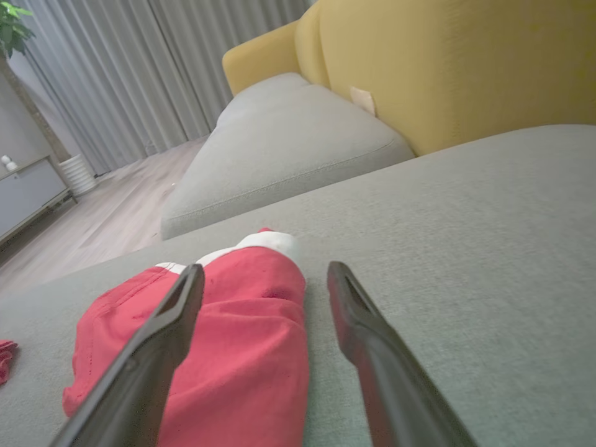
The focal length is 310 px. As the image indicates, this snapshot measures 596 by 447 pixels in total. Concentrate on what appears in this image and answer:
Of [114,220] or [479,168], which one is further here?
[114,220]

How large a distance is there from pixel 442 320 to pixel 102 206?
8.819 feet

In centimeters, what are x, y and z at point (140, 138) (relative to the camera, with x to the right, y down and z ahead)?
(-190.3, -103.9, 358.6)

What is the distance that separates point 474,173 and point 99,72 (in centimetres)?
406.7

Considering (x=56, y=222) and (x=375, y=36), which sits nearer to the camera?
(x=375, y=36)

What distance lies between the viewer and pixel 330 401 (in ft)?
0.540

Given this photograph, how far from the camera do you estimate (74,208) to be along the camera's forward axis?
260.6 cm

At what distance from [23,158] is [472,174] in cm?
364.9

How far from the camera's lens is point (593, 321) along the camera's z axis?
0.560ft

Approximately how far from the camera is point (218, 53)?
3.330 meters

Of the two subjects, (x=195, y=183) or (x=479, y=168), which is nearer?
(x=479, y=168)

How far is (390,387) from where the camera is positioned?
0.210ft

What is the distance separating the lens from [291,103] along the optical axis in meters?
1.148

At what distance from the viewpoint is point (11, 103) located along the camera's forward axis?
2669 millimetres

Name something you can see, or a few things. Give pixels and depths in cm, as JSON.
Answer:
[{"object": "folded garment", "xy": [248, 323], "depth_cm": 16.7}]

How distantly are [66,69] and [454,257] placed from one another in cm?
430.3

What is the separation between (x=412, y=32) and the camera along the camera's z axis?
1.793 ft

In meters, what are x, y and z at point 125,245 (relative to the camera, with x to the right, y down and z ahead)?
(-0.880, 0.110, 1.469)
